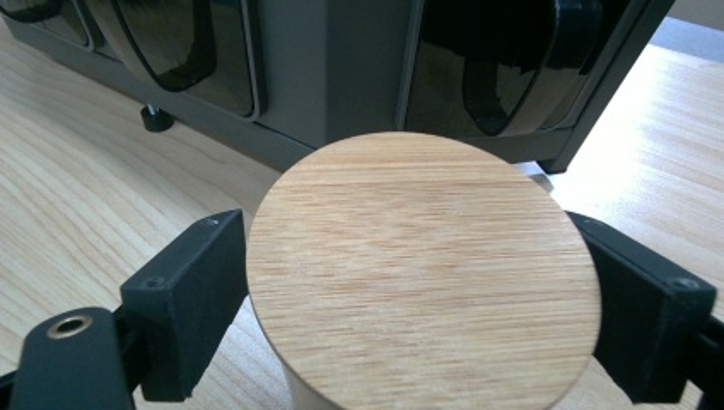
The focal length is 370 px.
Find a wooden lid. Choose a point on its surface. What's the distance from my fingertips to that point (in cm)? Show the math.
Where the fingertips would meet: at (391, 226), depth ≈ 11.2 cm
Wooden lid: at (424, 282), depth ≈ 6.2 cm
Ahead = object depth - fingertip depth = 6.2 - 11.2 = -5.0 cm
Right of the fingertips ≈ 0.2 cm
Down from the fingertips ≈ 0.6 cm
Straight-line distance = √(ahead² + right² + down²) = √((-5.0)² + 0.2² + 0.6²) = 5.0 cm
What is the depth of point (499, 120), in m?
0.172
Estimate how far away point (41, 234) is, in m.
0.191
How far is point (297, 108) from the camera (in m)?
0.172
